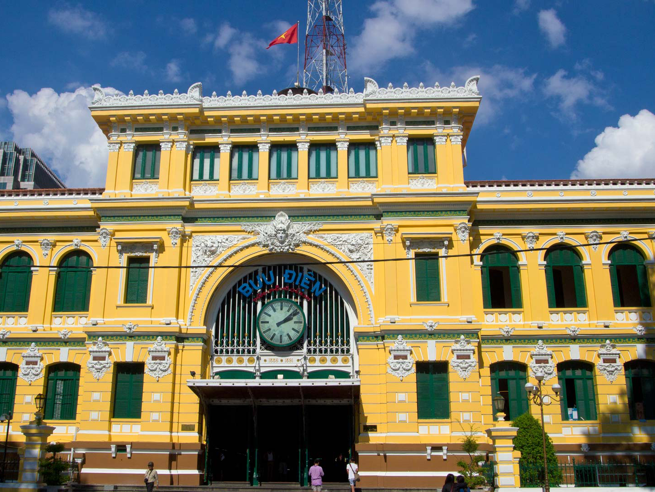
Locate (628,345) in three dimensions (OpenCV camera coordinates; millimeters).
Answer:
(13400, 4407, 32253)

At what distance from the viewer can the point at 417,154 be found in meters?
33.3

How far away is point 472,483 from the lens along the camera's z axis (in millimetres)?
25610

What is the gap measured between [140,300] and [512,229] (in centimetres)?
1737

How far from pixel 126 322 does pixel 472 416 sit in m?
15.2

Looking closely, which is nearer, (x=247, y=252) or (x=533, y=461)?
(x=533, y=461)

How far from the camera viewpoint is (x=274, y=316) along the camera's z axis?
3192cm

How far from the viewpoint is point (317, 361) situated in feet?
103

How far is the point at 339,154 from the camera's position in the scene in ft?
110

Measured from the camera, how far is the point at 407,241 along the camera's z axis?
103 ft

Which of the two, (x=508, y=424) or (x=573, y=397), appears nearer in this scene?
(x=508, y=424)

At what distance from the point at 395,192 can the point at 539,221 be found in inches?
288

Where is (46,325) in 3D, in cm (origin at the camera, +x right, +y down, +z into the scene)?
(-1315, 372, 3327)

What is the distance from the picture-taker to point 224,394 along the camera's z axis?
30642mm

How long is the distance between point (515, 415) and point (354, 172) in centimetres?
1306

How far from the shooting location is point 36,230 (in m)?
34.6

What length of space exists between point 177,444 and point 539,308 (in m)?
17.1

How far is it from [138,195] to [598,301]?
70.8 feet

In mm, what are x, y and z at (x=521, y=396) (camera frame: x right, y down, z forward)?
(8612, 6661, 31972)

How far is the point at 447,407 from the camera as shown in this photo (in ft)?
97.3

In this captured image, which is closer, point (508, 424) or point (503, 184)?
point (508, 424)
